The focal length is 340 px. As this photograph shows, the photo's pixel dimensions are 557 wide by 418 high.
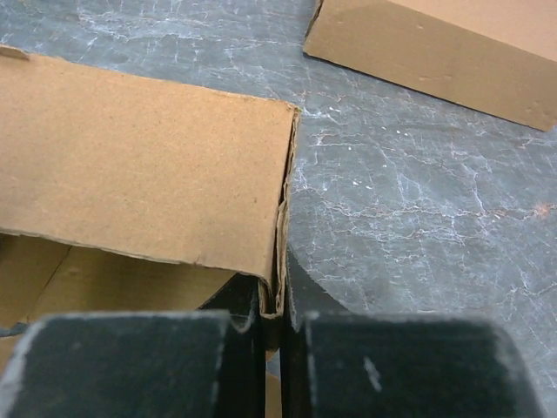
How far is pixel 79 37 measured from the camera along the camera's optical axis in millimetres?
258

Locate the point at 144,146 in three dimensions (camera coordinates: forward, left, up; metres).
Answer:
(0.091, 0.036, 0.017)

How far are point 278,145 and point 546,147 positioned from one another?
0.35m

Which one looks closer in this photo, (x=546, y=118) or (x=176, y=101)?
(x=176, y=101)

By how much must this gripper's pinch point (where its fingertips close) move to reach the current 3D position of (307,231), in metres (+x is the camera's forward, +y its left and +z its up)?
(0.068, -0.022, 0.004)

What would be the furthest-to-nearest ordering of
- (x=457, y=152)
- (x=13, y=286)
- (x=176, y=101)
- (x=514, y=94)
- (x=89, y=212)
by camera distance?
(x=514, y=94), (x=457, y=152), (x=13, y=286), (x=176, y=101), (x=89, y=212)

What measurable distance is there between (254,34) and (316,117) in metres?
0.11

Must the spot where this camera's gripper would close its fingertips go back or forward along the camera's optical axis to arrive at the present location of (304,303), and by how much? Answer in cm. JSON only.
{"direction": "back", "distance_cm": 6.6}

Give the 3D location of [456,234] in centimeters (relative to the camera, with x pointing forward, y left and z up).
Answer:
(24.5, -13.0, -1.8)

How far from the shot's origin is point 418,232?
0.779 ft

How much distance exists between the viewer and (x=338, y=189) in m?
0.24

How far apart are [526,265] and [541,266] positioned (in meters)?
0.01

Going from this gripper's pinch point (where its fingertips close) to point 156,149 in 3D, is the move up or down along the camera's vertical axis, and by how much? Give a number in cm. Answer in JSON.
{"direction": "up", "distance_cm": 3.4}

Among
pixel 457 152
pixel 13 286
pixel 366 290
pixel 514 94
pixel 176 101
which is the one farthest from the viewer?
pixel 514 94

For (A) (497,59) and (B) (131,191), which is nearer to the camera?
(B) (131,191)

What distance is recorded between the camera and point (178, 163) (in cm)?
9.0

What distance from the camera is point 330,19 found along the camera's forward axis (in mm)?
285

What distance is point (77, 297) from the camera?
0.16 m

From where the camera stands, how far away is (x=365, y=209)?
23.7cm

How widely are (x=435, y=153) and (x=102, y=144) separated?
0.27 metres

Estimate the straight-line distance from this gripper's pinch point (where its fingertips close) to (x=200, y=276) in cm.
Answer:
4.2

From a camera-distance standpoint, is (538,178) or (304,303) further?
(538,178)

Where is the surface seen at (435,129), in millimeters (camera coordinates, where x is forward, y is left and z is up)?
(302, -142, 72)

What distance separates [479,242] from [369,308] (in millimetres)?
110

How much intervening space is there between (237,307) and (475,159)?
28.8 cm

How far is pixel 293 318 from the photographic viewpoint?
0.235ft

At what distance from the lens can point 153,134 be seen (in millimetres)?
94
